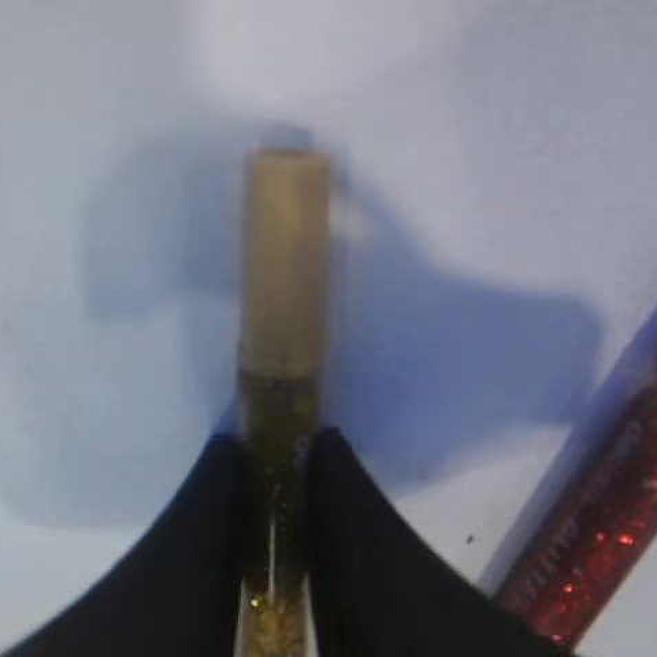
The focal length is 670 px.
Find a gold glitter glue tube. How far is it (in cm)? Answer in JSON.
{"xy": [289, 181], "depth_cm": 9.9}
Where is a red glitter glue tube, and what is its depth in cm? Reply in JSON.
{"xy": [602, 523], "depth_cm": 11.2}
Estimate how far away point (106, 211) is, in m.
0.103
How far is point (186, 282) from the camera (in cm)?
10.7
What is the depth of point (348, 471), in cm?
10.2
